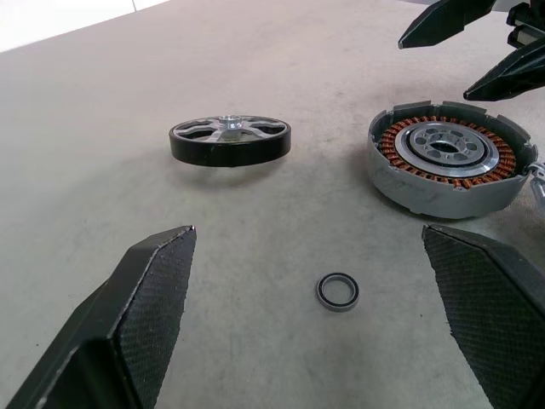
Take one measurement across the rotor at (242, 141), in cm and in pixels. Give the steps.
Physical span ≈ 7.7 cm
Endpoints: (169, 141), (290, 141)
Span in the image = 290 - 169 = 121 px
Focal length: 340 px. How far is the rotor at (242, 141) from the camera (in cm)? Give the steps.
Distance = focal length * physical span / span in the image = 340 * 7.7 / 121 = 21.6 cm
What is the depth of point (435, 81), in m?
0.33
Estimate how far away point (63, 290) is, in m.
0.17
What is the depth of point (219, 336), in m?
0.15
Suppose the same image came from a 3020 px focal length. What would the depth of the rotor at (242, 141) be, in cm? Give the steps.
Distance = focal length * physical span / span in the image = 3020 * 7.7 / 121 = 192.2 cm
